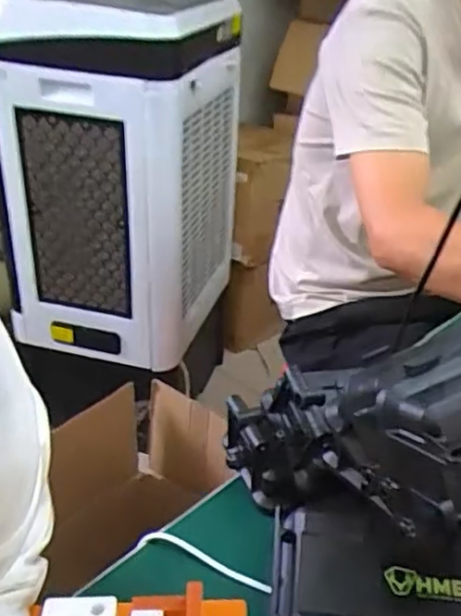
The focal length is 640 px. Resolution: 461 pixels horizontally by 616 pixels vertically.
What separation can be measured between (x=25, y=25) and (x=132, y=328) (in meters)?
0.62

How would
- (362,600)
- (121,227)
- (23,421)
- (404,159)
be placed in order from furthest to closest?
(121,227) > (404,159) > (362,600) > (23,421)

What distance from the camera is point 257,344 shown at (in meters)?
2.03

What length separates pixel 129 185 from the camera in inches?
49.85

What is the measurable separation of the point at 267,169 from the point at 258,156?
0.15 metres

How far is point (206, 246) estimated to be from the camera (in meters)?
1.70

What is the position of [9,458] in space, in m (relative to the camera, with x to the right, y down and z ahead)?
(-0.091, 0.062, 0.269)

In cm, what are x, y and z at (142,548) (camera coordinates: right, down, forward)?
(-6.3, 17.1, 45.9)

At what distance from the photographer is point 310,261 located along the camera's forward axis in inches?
39.97

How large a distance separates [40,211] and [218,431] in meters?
0.63

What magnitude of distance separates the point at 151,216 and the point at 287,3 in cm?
96.1

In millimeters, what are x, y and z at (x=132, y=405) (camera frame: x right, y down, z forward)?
(-162, 162, 1079)

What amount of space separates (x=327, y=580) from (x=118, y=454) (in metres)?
0.80

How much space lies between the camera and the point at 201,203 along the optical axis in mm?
1648

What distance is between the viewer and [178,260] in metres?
1.42

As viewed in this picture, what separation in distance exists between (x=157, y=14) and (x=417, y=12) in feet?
1.49

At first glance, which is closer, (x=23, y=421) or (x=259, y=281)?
(x=23, y=421)

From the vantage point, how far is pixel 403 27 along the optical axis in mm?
758

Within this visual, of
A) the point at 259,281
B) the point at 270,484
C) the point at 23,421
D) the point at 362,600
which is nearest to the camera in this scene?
the point at 23,421

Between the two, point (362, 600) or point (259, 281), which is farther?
point (259, 281)

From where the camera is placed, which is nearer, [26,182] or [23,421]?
[23,421]

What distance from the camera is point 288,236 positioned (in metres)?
1.09

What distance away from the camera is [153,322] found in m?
1.42
